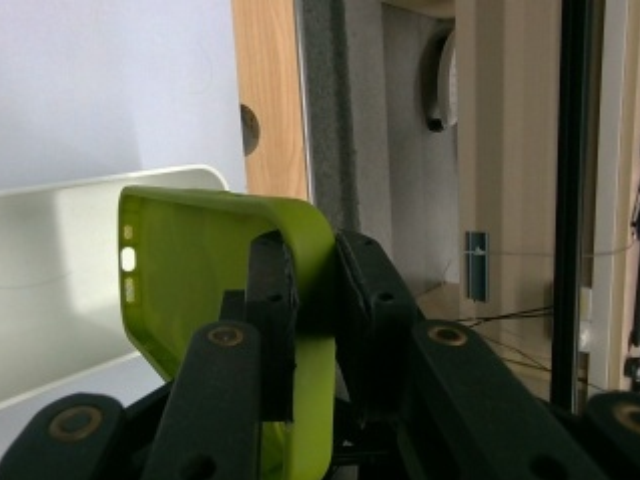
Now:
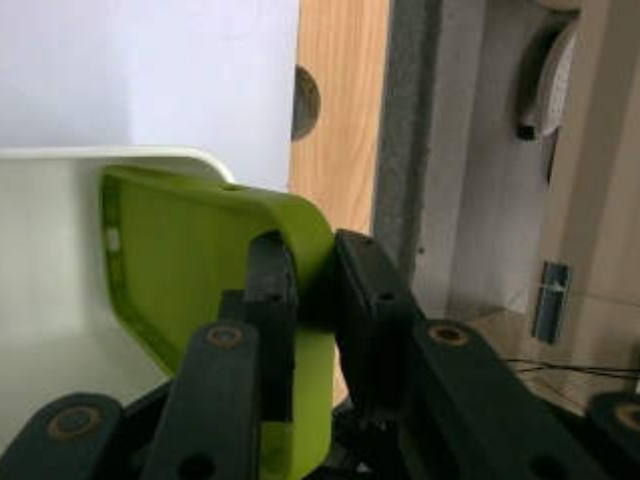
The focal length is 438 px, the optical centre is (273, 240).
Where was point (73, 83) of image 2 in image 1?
[101, 137]
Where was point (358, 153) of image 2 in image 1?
[292, 159]
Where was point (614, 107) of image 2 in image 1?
[495, 96]
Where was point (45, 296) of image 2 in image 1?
[99, 280]
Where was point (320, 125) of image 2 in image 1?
[261, 143]
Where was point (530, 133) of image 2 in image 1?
[439, 125]
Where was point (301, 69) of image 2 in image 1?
[243, 105]
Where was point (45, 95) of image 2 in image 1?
[86, 147]
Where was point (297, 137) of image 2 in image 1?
[248, 153]
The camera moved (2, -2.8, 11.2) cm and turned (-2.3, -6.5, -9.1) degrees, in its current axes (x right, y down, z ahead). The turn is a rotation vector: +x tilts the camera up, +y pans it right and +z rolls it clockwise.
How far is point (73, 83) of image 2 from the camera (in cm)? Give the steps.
Match in image 1: (101, 137)
Lens distortion: small
Corrected for the turn = (101, 137) rotated by (2.3, 6.5, 9.1) degrees = (173, 101)
Shift in x = 173 − 73 = 100 px
Pixels from centre = 173 − 273 = -100 px
Depth = (focal length × move right − pixels from centre × move ahead) / shift = (438 × 2 − (-100) × 11.2) / 100 = (876 − (-1120)) / 100 = 1996 / 100 = 20.0 cm
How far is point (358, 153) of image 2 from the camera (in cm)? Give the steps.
Match in image 1: (292, 159)
Lens distortion: small
Corrected for the turn = (292, 159) rotated by (2.3, 6.5, 9.1) degrees = (357, 148)
Shift in y = 148 − 153 = -5 px, too small to triangulate
Depth by eye ≈ 33.3 cm
